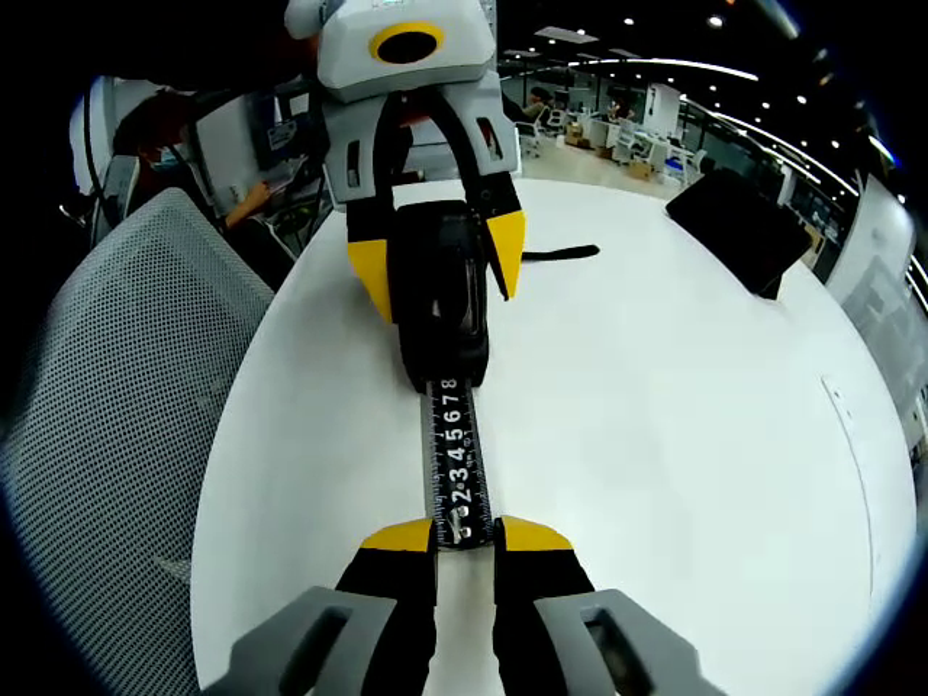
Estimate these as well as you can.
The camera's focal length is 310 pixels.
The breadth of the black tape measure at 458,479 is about 2.2 centimeters.
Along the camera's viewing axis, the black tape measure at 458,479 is 12.9 centimeters out.
